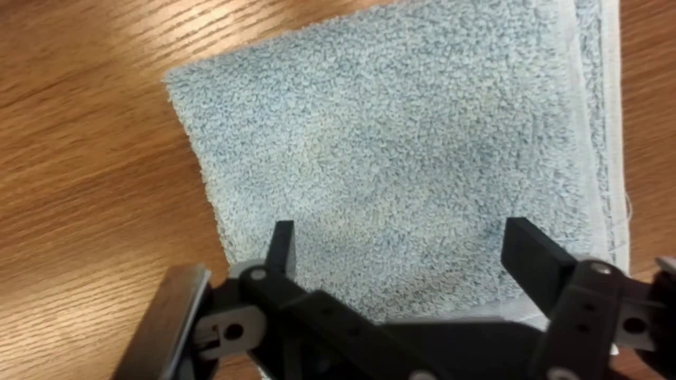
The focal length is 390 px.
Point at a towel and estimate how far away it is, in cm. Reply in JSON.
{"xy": [388, 128], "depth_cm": 17.8}
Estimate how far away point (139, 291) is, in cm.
21.2
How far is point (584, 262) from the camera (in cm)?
12.1
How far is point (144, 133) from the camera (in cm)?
18.9
